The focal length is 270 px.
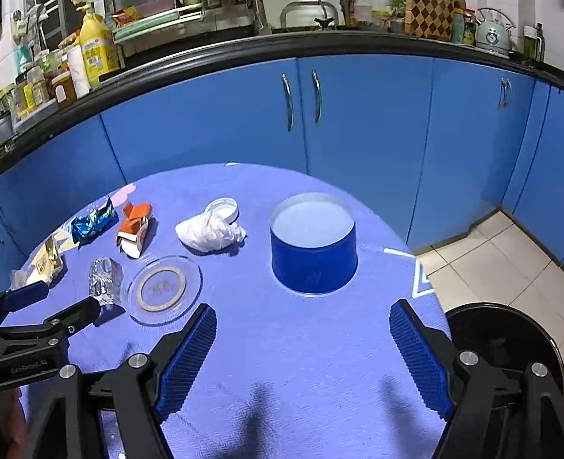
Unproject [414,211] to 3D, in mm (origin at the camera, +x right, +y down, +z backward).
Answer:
(434, -62, -817)

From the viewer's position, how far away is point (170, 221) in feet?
1.077

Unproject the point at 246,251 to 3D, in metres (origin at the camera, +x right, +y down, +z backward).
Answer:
(-0.036, 0.022, -0.273)

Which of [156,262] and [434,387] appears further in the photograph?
[156,262]

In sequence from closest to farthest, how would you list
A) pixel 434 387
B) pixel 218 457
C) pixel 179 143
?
pixel 434 387
pixel 218 457
pixel 179 143

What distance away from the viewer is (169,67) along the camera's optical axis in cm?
37.6

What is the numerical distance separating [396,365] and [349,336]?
43 millimetres

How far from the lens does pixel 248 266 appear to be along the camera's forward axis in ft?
0.840

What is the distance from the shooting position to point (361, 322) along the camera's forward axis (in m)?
0.197

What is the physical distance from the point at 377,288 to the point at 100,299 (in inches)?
10.20

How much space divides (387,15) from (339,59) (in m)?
0.696

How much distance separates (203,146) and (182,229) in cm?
24.7

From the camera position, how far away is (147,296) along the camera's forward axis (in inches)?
9.45

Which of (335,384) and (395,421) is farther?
(335,384)

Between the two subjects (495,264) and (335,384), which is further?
(495,264)

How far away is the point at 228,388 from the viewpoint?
0.169m

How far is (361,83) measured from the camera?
0.496 metres

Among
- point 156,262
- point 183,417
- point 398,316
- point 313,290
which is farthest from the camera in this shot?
point 156,262

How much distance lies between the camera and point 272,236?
0.217 meters

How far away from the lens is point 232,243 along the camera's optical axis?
0.284 m

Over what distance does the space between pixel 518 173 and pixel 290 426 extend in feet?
4.580

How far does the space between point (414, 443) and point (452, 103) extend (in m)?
0.777

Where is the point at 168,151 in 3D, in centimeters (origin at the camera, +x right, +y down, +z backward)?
(-21.1, -14.4, -45.9)
